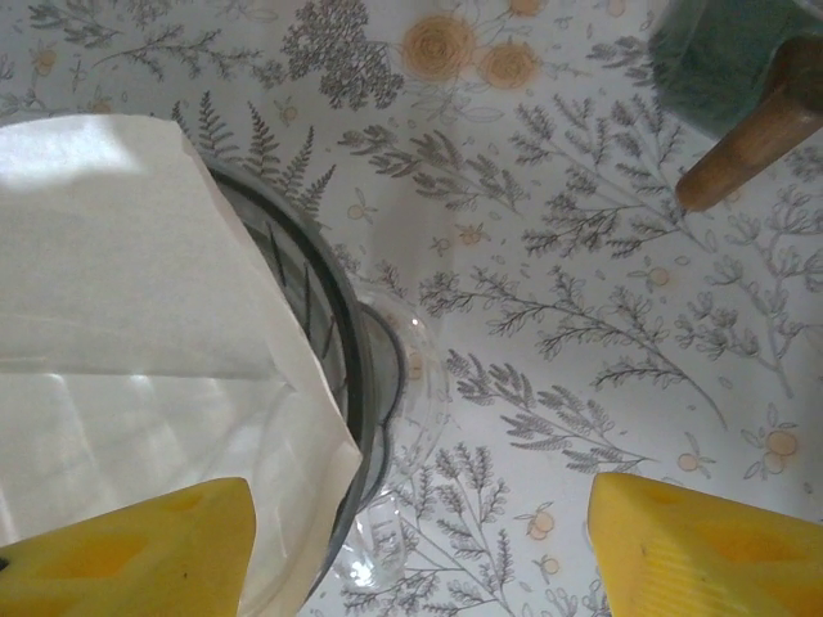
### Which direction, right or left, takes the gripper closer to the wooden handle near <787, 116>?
right

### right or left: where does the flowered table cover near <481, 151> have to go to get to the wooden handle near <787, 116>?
right

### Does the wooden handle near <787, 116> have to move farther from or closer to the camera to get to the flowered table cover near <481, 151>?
farther

